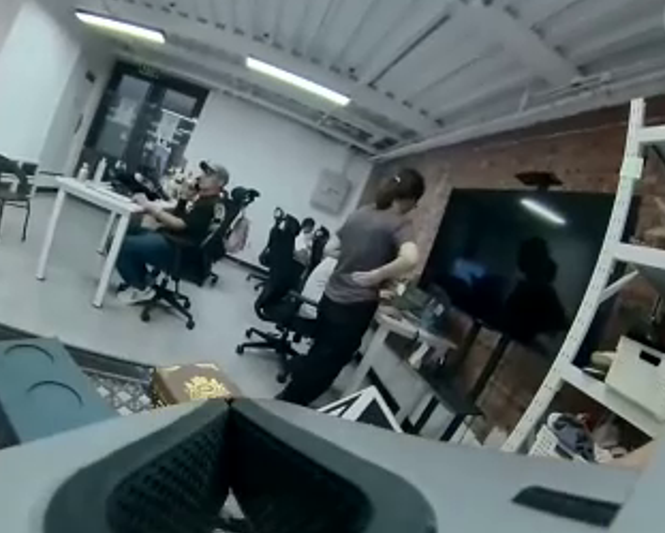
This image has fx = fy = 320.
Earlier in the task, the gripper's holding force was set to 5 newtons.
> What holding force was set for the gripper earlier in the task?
The holding force was set to 5 newtons.
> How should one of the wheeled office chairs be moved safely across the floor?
Grip the chair firmly by its backrest and roll it slowly along a clear path.
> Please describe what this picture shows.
The picture shows a tilted view of an office with one person seated at a white desk, another standing near a large dark screen, several black office chairs, and a white shelving unit against a brick wall.
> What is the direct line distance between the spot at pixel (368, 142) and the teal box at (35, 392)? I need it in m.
Approx. 4.90 m
